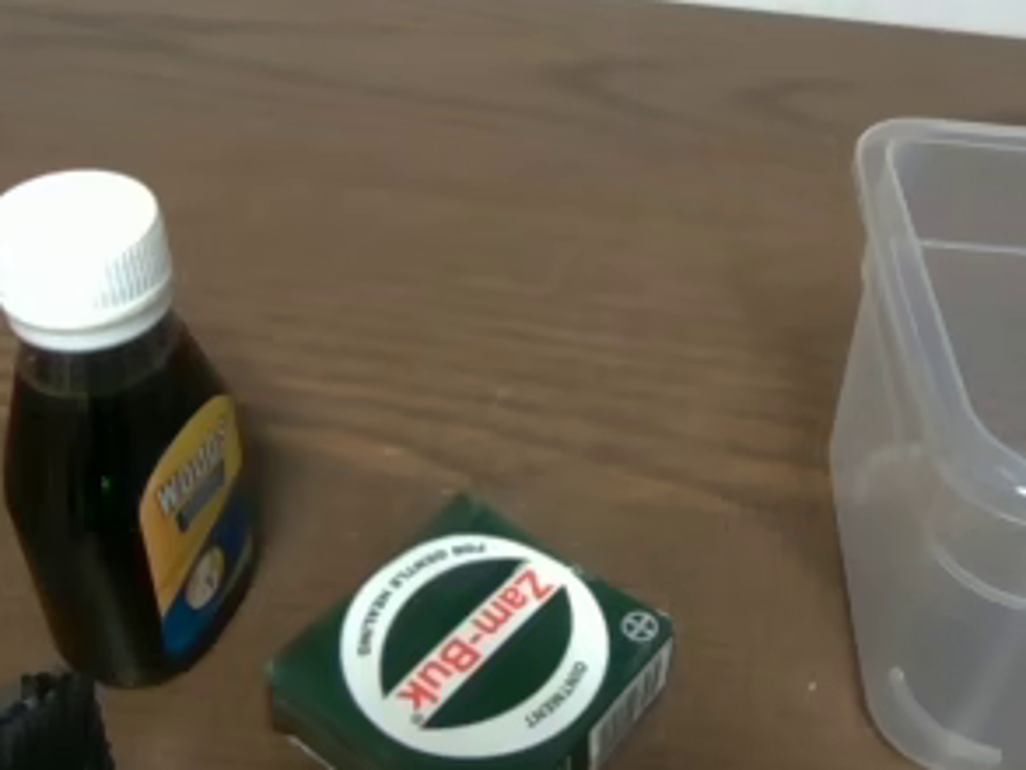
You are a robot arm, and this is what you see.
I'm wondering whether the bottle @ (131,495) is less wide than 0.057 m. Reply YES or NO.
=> YES.
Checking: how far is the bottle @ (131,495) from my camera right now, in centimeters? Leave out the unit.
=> 22.0
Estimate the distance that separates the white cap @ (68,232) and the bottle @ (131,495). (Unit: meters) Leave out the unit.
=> 0.053
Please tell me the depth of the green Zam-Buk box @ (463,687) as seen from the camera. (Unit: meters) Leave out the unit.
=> 0.231
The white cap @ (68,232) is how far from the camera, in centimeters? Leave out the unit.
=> 20.0
